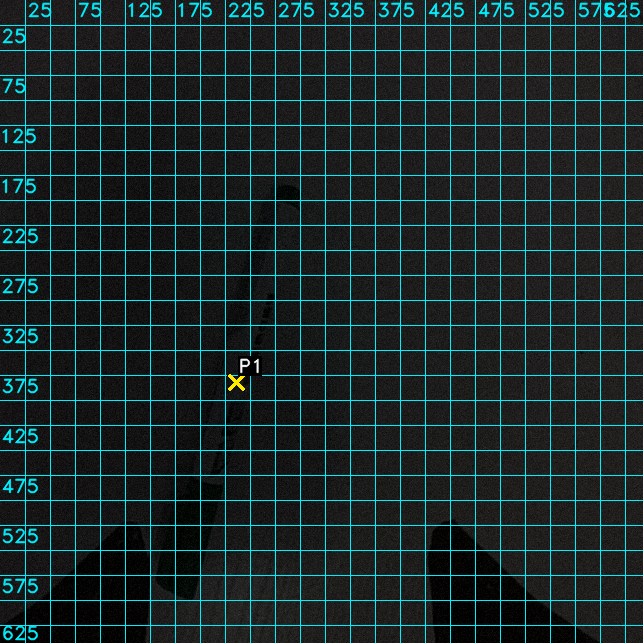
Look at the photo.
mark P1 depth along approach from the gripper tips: 0.06 meters
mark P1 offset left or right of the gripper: Left by 0.02 meters
